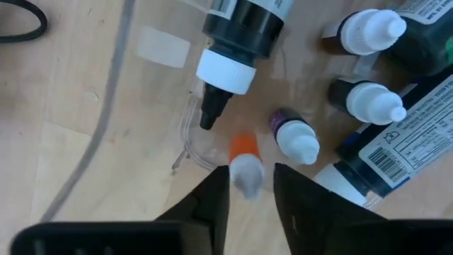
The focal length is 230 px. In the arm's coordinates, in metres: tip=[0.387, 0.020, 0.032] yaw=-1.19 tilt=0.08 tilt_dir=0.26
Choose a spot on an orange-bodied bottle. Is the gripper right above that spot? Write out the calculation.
Orange-bodied bottle: pixel (245, 162)
Where the gripper would land: (249, 169)
Error right in the picture: about -0.002 m
Error up in the picture: about 0.004 m
Picture right, in the arm's axes = (cos(yaw), sin(yaw)) = (cos(-1.19), sin(-1.19)) = (0.372, -0.928)
Picture up, in the arm's axes = (-sin(yaw), cos(yaw)) = (0.928, 0.372)
Move = error right * picture right + error up * picture up = -0.002 * (0.372, -0.928) + 0.004 * (0.928, 0.372) = (0.003, 0.003) m
New position = tip + move = (0.387, 0.020) + (0.003, 0.003) = (0.390, 0.023) m
Length of the move = sqrt(0.003^2 + 0.003^2) = 0.004 m
Lined up (within 0.02 m)? 0.004 < 0.02, so yes
